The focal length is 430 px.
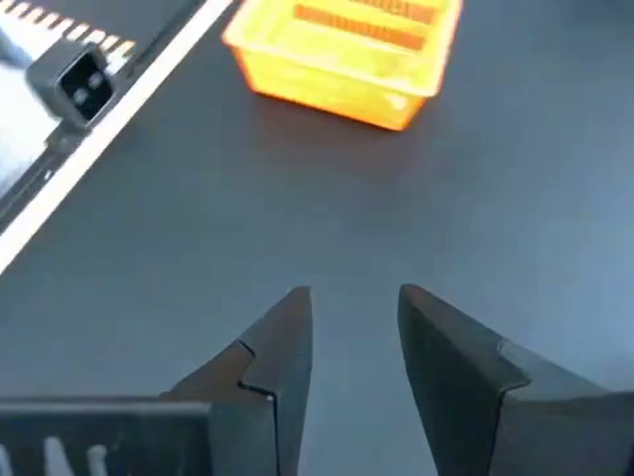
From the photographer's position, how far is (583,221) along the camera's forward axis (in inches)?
12.12

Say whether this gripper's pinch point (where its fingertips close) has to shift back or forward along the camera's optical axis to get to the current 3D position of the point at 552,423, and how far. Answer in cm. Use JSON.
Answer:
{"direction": "back", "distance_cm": 5.9}

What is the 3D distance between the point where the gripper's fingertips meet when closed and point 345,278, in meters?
0.177

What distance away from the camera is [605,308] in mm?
278

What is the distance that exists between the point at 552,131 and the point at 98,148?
35.9 centimetres

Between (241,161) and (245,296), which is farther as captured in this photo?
(241,161)

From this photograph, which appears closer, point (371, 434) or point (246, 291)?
point (371, 434)

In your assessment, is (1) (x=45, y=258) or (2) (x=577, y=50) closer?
(1) (x=45, y=258)

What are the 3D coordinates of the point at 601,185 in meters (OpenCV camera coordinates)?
(0.218, -0.040, 0.322)

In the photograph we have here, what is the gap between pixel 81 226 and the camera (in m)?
0.299

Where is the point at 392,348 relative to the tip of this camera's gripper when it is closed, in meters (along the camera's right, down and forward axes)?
(0.034, 0.050, 0.156)

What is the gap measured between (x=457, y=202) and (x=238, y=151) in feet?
0.552

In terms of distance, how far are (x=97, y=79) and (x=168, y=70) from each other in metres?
0.063

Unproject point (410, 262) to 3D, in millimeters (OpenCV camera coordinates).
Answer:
(63, 17, 291)

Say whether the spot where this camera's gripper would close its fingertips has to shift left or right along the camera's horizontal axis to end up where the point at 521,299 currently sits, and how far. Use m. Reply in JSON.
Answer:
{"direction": "right", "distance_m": 0.122}

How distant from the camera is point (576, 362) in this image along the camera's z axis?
263mm

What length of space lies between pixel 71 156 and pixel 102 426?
343 mm

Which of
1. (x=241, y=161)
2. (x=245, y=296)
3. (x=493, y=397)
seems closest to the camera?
(x=493, y=397)

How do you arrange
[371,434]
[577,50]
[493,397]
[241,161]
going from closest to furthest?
[493,397] < [371,434] < [241,161] < [577,50]

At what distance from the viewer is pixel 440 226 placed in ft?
0.996

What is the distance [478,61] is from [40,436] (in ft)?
1.375

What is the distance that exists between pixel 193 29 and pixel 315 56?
0.114 m

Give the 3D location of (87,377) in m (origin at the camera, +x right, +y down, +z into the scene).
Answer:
(-0.135, 0.082, 0.255)

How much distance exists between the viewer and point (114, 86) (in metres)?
0.356

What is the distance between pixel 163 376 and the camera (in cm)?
25.6

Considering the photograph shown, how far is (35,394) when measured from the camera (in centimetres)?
25.1

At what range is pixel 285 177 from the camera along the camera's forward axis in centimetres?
31.9
